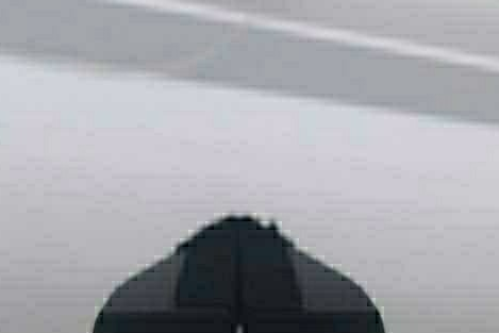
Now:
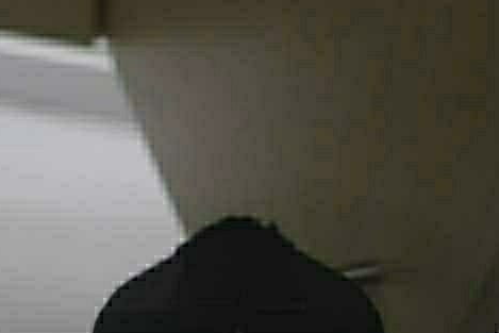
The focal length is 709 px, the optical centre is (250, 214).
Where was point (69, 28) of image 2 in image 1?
out of view
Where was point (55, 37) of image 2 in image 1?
out of view
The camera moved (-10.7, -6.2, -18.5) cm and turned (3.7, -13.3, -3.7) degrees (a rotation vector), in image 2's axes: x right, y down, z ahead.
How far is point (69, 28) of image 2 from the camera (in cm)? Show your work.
Same point in image 1: out of view, so can't triangulate
Depth by eye ≈ 49.5 cm
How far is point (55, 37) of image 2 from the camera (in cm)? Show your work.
Same point in image 1: out of view, so can't triangulate
Depth by eye ≈ 50.2 cm
